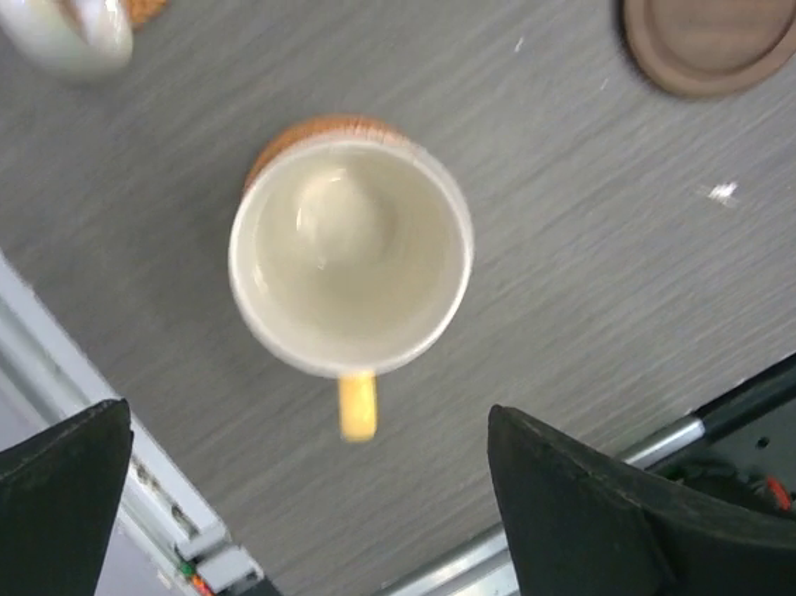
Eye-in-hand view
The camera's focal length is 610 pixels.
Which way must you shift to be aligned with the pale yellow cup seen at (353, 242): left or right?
right
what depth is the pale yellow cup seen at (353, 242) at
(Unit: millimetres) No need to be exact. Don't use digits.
three hundred seven millimetres
